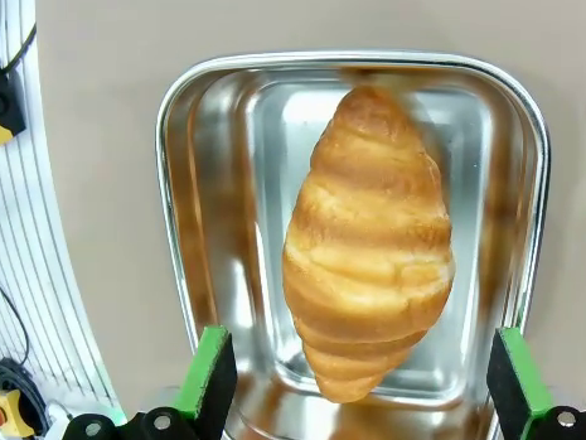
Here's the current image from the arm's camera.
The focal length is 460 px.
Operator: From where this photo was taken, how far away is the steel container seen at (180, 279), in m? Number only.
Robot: 0.164
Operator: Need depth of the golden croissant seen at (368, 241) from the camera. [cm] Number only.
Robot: 15.9
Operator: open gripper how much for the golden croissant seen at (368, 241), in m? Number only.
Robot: 0.063
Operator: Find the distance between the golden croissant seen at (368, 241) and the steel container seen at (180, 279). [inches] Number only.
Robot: 2.9
